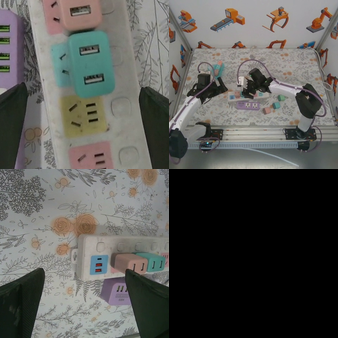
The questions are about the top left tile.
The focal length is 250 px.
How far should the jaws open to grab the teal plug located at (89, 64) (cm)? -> 2.7cm
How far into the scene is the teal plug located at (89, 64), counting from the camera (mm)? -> The camera is 150mm from the teal plug located at (89, 64).
